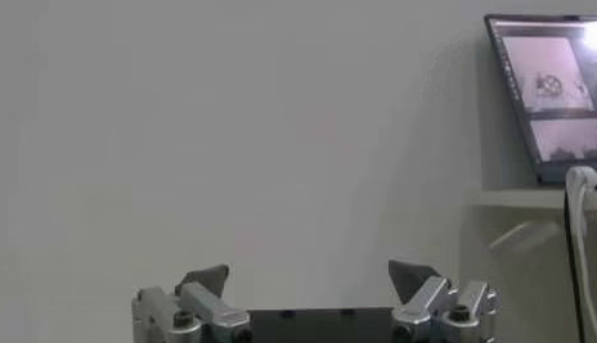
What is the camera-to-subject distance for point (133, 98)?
51.2 cm

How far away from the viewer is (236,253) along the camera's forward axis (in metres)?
0.53

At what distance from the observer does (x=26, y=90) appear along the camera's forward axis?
48.6 cm

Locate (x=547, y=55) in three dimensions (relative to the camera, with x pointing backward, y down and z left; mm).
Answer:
(-604, -165, -354)

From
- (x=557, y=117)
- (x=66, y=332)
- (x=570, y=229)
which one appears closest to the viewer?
(x=570, y=229)

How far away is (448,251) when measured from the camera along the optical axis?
590 millimetres

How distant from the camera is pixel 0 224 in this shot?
0.48m

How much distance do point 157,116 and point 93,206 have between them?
5.10 inches

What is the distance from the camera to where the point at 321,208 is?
558 millimetres

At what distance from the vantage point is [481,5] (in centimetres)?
63.3

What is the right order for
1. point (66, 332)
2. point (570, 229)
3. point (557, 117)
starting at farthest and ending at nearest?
point (557, 117)
point (66, 332)
point (570, 229)

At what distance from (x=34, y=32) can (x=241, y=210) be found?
1.031 ft

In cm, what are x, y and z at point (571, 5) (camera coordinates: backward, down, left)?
(-67.4, -26.3, -43.4)

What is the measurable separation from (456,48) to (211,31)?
0.35 m

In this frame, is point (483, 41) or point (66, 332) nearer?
point (66, 332)

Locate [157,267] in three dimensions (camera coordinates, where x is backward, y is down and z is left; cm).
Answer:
(-51.2, 11.6, 17.0)

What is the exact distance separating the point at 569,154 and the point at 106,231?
587 mm

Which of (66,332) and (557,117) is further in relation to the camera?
(557,117)

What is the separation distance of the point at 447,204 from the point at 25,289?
0.54m

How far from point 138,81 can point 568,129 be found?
557 mm

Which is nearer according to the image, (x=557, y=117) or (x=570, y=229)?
(x=570, y=229)

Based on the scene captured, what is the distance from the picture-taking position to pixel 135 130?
20.13 inches

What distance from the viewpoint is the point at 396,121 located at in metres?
0.59
